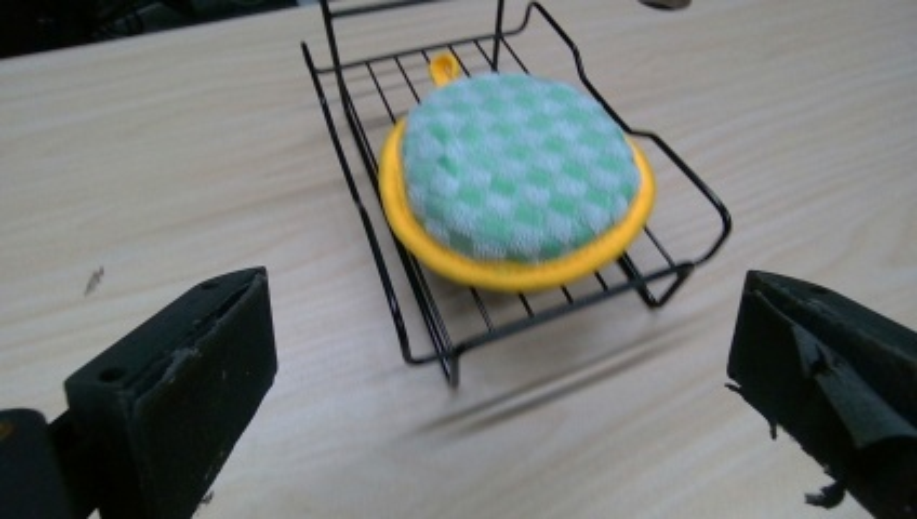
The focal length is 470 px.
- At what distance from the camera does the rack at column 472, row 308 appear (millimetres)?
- approximately 230 millimetres
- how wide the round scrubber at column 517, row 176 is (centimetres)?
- approximately 12 centimetres
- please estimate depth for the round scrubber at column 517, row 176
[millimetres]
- approximately 193 millimetres
